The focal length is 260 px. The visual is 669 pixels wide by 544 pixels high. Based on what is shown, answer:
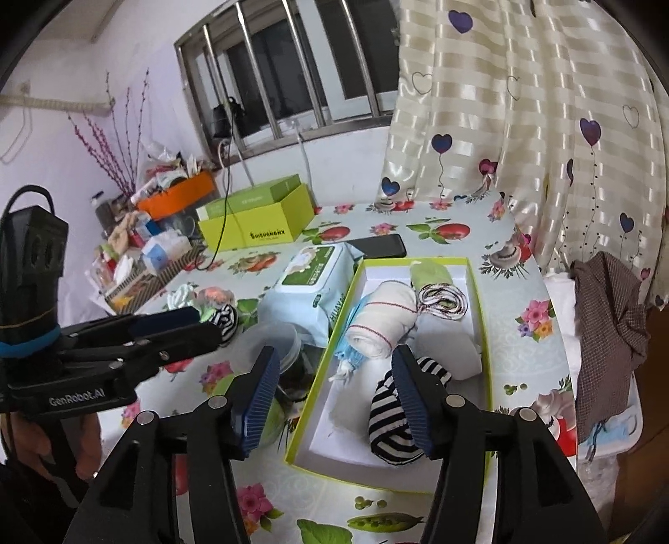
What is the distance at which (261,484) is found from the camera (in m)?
0.173

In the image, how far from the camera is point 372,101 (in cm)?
47.0

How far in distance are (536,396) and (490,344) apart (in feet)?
0.270

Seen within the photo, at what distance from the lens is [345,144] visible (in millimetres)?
555

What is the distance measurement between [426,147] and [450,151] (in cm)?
5.0

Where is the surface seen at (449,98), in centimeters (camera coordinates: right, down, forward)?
(21.1, -34.1, 34.5)

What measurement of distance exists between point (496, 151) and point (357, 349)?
47.9 centimetres

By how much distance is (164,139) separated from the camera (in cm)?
70.4

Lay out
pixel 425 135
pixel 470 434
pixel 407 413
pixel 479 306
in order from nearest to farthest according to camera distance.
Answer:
1. pixel 470 434
2. pixel 407 413
3. pixel 479 306
4. pixel 425 135

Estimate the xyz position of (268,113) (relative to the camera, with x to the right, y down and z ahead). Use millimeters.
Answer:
(-175, -461, 566)

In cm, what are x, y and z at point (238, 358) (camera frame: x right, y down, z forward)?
(-9.3, 7.3, 23.3)

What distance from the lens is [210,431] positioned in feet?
0.199

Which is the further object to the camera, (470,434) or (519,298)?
(519,298)

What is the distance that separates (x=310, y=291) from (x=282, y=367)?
9.6cm

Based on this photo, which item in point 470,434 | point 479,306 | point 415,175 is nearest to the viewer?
point 470,434

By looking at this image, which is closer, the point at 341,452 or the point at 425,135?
the point at 341,452

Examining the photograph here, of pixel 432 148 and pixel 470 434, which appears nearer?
pixel 470 434

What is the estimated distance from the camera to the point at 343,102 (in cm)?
55.0

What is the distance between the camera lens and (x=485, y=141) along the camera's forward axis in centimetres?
38.8

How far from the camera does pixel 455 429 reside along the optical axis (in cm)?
6.1

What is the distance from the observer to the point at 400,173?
0.524 metres

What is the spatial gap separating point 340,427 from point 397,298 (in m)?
0.126

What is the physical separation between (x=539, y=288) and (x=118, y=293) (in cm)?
100.4
